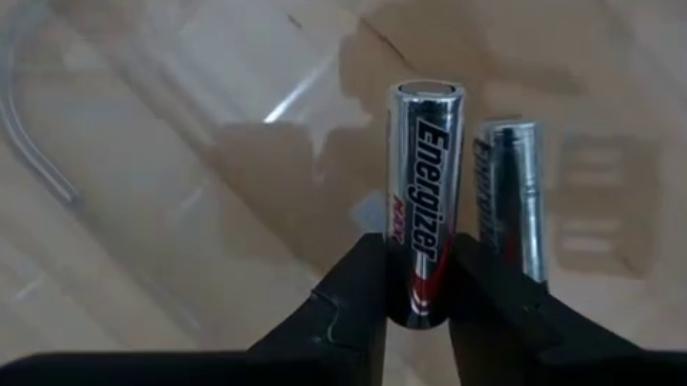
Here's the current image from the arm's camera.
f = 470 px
**Depth estimate for the surface at x=398, y=29, please. Roughly is fine. Don't use digits.**
Four inches

**Say how far the surface at x=568, y=101 is from the surface at x=398, y=29. Roughly is fine. Don't use digits.**
Two inches

**What distance is there between the surface at x=217, y=106 and the surface at x=575, y=121? Roughly is fine. Don't use digits.**
Three inches

**What depth would a depth sensor at the camera report for the surface at x=580, y=29? Roughly is fine. Don't use digits.**
Four inches

